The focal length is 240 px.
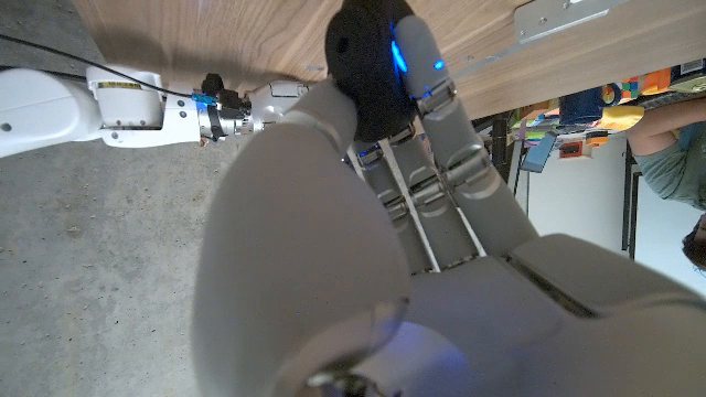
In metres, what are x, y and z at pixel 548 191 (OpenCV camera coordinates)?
(1.585, -0.145, 1.991)

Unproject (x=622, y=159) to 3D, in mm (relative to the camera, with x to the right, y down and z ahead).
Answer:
(1805, -317, 1644)

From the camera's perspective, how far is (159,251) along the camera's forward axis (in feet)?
2.230

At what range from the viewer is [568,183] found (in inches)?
74.27

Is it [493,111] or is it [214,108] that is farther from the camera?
[493,111]

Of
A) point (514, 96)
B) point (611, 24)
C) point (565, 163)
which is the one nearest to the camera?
point (611, 24)

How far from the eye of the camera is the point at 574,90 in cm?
47.5

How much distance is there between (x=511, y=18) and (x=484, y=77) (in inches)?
5.80

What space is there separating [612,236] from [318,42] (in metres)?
2.322

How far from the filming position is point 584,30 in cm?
30.0

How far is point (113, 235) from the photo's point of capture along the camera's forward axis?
0.625 metres

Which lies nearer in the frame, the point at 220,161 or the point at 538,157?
the point at 220,161

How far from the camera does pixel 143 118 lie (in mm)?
299

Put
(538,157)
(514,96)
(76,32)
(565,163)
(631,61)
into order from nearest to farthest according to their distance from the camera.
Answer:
(631,61)
(514,96)
(76,32)
(538,157)
(565,163)

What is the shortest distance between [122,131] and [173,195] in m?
0.465

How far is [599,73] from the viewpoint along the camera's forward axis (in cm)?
40.5

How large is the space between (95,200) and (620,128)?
5.114 feet

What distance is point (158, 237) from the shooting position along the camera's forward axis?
26.67 inches

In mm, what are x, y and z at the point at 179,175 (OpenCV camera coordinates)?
(-502, -92, 701)

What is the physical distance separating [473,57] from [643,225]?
6.054 feet

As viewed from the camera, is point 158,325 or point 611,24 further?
point 158,325

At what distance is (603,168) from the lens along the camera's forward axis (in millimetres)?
1722

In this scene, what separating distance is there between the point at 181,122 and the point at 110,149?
1.612 feet
